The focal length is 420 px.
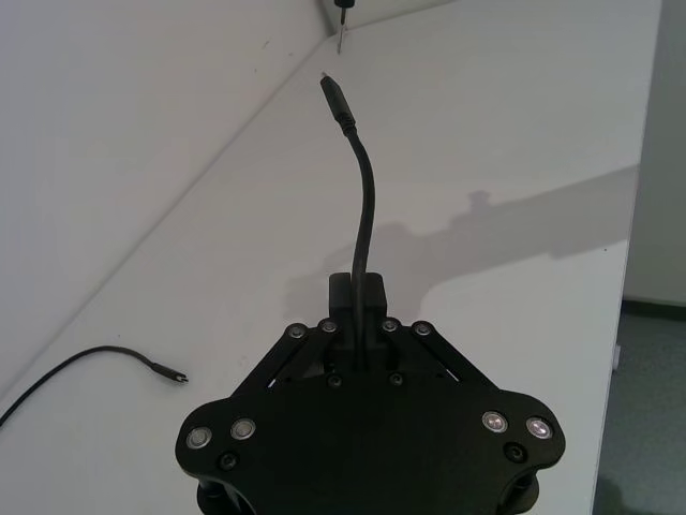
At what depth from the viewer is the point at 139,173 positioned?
55.6 centimetres

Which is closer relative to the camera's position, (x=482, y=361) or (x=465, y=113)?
(x=482, y=361)

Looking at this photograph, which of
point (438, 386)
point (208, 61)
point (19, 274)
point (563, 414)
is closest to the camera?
point (438, 386)

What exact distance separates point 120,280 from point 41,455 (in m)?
0.20

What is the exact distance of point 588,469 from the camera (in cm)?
20.9

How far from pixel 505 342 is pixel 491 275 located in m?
0.06

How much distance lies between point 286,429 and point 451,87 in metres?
0.50

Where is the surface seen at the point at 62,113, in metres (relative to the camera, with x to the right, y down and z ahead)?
(-0.310, -0.162, 0.463)

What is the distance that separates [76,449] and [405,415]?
0.35 m

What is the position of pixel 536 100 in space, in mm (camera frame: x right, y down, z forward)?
(200, -164, 431)

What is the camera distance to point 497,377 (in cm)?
25.7

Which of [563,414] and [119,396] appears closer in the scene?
[563,414]

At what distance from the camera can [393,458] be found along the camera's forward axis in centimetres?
9.9

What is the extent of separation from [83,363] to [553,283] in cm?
43.3

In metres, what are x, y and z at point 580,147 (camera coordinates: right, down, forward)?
(0.206, -0.096, 0.361)

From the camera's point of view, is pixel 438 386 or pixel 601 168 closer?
pixel 438 386

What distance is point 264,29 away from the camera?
76.4cm

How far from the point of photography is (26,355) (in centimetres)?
44.2

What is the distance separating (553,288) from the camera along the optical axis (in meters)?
0.28

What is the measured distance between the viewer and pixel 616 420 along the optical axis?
877 millimetres

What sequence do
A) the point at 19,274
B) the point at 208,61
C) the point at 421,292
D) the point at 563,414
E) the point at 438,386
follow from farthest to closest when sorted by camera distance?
the point at 208,61, the point at 19,274, the point at 421,292, the point at 563,414, the point at 438,386

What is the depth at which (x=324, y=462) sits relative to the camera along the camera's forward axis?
0.10m

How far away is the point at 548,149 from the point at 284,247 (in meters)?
0.26
